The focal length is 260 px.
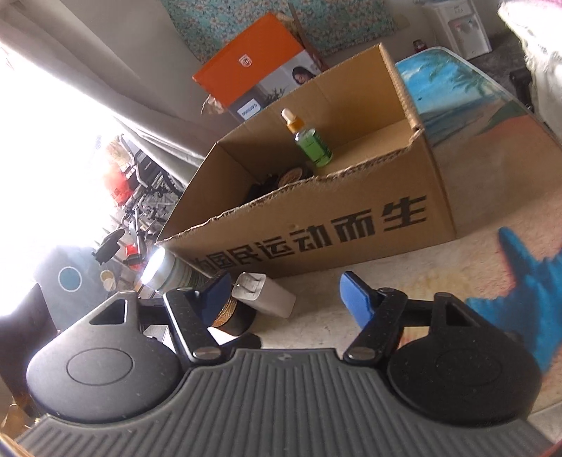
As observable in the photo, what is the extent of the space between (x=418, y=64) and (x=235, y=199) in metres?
0.43

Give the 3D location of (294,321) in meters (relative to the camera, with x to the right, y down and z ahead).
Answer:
(0.010, 0.105, 0.247)

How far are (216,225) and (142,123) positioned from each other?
1.30 m

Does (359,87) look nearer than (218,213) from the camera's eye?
Yes

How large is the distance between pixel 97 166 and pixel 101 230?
61.0 centimetres

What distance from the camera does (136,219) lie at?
5.157ft

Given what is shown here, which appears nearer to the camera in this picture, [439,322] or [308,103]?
[439,322]

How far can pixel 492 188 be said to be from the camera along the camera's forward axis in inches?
7.23

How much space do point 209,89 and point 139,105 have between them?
1.683 feet

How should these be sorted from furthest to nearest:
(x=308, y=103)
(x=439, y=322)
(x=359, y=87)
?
1. (x=308, y=103)
2. (x=359, y=87)
3. (x=439, y=322)

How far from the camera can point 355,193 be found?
16.6cm

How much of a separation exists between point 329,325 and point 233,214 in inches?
5.07

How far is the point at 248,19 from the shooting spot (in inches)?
52.06

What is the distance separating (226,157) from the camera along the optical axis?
444mm

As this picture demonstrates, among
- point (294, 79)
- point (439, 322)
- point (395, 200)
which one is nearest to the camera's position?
point (439, 322)

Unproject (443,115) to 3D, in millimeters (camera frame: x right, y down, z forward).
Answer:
(209, -131, 281)

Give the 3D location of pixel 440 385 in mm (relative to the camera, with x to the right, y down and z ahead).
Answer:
(34, 37, 41)

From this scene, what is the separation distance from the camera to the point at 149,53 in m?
1.21

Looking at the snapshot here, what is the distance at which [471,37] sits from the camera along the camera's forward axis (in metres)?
0.91

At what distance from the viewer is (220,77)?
0.98 metres

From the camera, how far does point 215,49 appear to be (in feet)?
4.96

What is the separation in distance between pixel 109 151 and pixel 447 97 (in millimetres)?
2742

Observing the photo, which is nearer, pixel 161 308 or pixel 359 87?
pixel 161 308
